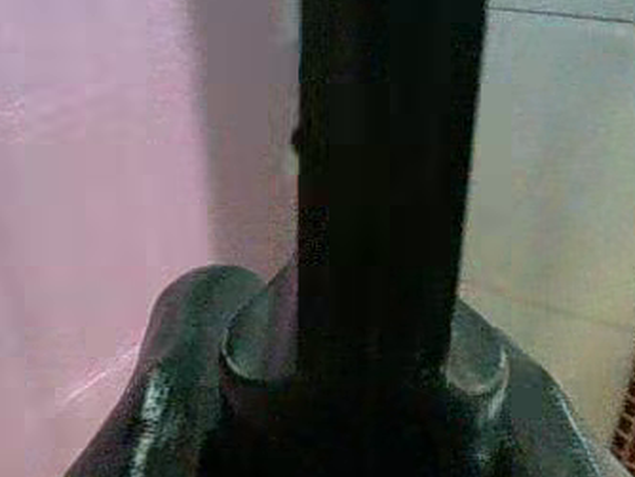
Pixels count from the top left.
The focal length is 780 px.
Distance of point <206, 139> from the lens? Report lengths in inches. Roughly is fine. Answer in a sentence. From where the picture was taken, point <206, 139> is about 19 inches away.
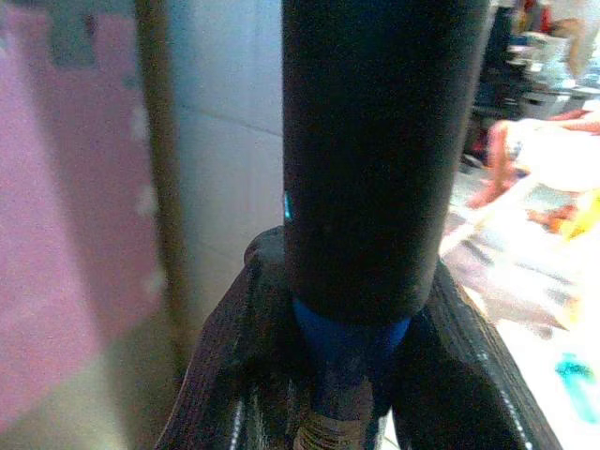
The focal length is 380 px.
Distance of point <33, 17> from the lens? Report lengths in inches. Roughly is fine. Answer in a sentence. From where the picture was taken, point <33, 17> is about 13 inches away.
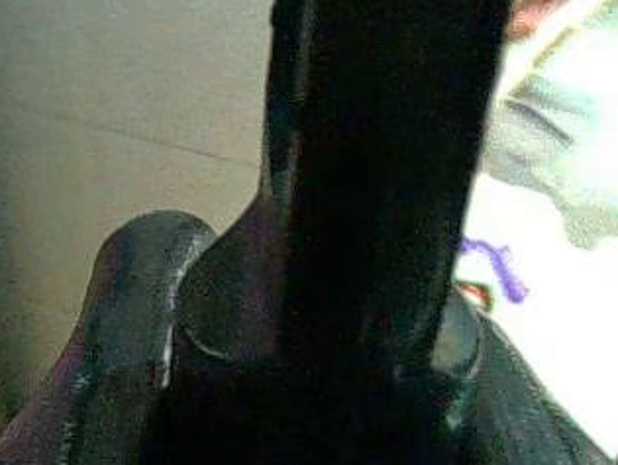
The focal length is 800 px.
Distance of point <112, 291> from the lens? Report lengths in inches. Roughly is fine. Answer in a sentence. From where the picture was taken, point <112, 291> is about 3 inches away.
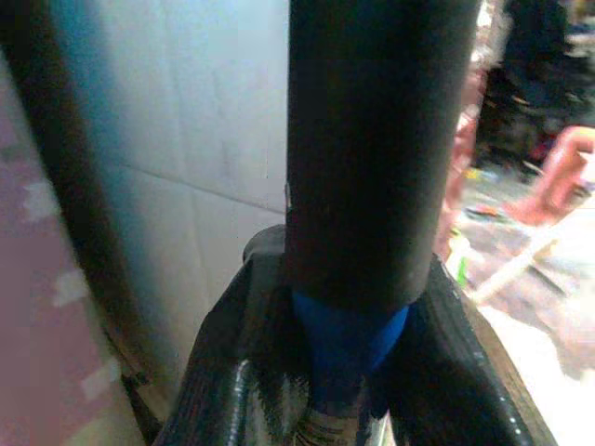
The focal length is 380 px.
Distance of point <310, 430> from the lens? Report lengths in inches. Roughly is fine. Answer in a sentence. From where the picture was taken, point <310, 430> is about 3 inches away.
